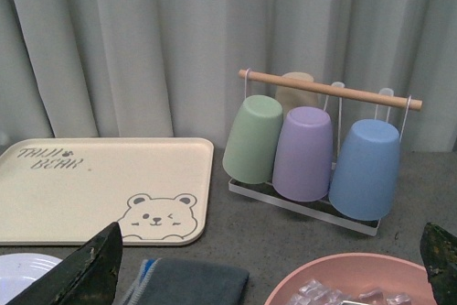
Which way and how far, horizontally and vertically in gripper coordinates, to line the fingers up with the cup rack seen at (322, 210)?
113 mm right, 256 mm down
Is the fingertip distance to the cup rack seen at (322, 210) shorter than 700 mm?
Yes
